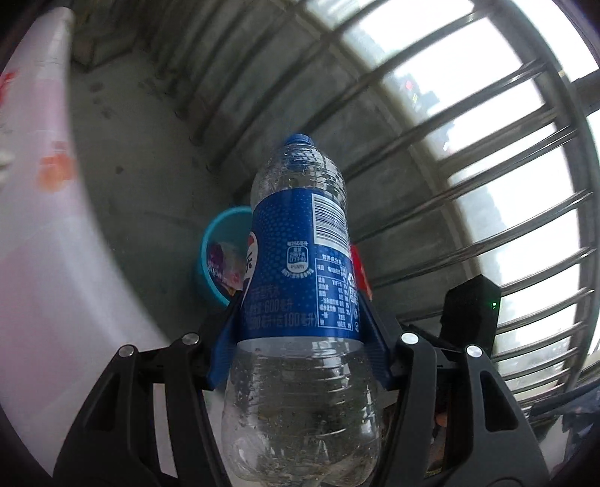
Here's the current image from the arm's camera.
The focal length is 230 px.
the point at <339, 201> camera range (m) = 0.123
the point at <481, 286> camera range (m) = 0.149
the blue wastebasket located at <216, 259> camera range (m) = 0.563
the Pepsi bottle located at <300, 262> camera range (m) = 0.093
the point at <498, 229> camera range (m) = 0.432
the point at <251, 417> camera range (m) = 0.072
